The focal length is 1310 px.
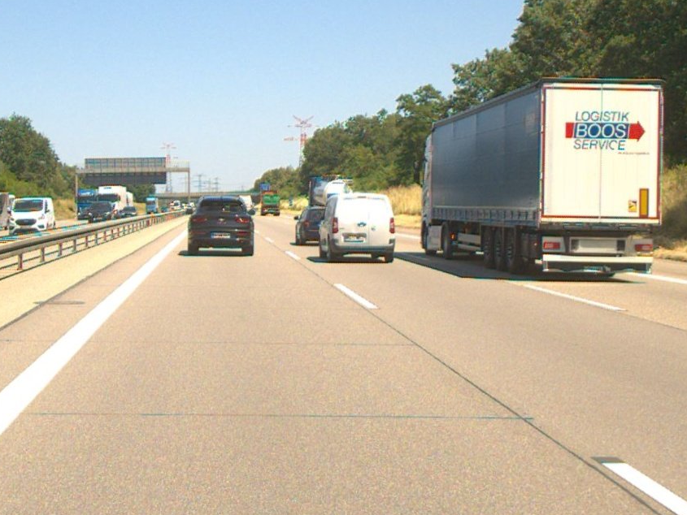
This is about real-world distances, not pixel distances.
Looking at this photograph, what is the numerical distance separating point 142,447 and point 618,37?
6430cm

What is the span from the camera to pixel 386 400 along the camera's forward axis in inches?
414

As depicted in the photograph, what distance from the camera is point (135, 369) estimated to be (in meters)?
12.2

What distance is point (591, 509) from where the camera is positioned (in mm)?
6920

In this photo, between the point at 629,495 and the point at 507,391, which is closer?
the point at 629,495

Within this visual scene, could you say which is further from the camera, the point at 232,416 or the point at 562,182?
the point at 562,182

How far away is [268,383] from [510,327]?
6.30m

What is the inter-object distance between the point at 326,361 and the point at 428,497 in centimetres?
610

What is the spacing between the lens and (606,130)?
26.9m

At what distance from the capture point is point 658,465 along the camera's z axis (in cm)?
805

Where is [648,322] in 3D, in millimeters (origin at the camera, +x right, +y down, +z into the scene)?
(4073, 818, 18070)

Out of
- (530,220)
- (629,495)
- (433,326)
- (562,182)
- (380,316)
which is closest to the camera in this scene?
(629,495)

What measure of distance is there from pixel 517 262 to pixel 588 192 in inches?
160

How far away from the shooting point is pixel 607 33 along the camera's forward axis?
235ft

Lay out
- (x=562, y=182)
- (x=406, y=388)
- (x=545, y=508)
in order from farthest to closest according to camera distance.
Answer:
(x=562, y=182)
(x=406, y=388)
(x=545, y=508)

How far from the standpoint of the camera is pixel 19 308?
1915 cm

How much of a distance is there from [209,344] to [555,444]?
21.0ft

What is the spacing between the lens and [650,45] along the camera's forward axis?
69659mm

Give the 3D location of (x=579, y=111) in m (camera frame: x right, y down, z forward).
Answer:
(4.72, -2.80, 26.77)

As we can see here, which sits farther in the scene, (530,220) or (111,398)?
(530,220)

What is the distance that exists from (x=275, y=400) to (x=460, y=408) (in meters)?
1.45

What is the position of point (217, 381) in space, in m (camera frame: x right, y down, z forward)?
(-1.11, 1.04, 11.52)

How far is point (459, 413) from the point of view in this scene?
394 inches
